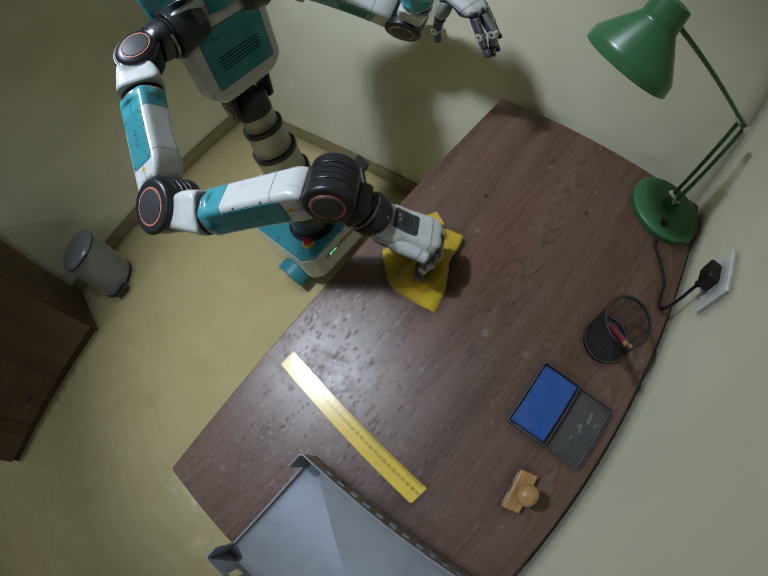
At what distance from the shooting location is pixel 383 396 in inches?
21.70

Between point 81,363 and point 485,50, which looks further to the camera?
point 81,363

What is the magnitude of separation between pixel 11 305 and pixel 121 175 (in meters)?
0.968

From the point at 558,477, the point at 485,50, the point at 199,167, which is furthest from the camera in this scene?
the point at 199,167

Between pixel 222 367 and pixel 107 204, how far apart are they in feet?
4.181

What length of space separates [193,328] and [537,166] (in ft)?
5.040

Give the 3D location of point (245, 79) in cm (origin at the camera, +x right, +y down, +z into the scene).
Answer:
(-33.4, -50.3, 73.9)

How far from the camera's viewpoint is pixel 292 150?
1014 mm

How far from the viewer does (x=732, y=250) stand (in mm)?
361

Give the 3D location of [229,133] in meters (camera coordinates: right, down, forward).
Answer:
(-1.016, -1.016, 2.107)

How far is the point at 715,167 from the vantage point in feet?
1.802

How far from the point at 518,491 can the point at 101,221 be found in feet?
7.733

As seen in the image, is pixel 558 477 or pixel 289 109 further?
pixel 289 109

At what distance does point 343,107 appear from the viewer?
56.21 inches

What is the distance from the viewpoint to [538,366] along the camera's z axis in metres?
0.532

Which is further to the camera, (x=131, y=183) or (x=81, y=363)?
(x=131, y=183)

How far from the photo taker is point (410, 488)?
483mm

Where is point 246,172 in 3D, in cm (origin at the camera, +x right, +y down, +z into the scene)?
(-78.1, -65.6, 190.3)

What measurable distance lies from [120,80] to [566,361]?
930mm

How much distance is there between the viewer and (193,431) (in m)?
1.326

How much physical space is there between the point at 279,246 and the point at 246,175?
0.780 m

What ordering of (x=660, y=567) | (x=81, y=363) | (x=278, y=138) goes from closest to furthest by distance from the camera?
(x=660, y=567) < (x=278, y=138) < (x=81, y=363)

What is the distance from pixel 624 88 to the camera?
1.964 ft
